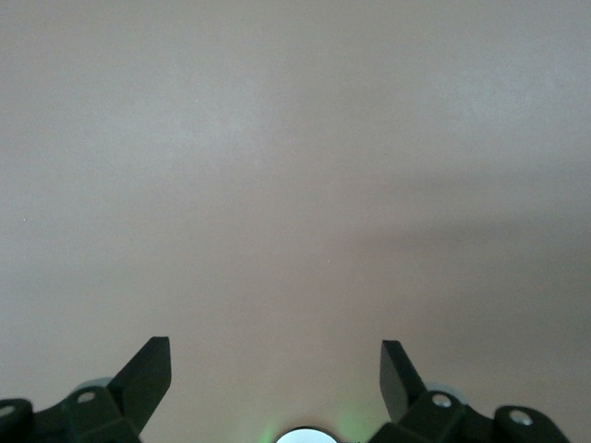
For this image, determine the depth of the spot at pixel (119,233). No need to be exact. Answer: 64cm
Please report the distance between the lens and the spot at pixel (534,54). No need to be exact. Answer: 55cm
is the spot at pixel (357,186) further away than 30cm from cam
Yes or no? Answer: yes
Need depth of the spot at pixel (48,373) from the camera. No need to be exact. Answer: 70cm
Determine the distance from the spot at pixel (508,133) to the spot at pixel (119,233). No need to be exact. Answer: 68cm
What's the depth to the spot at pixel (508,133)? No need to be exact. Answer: 57cm
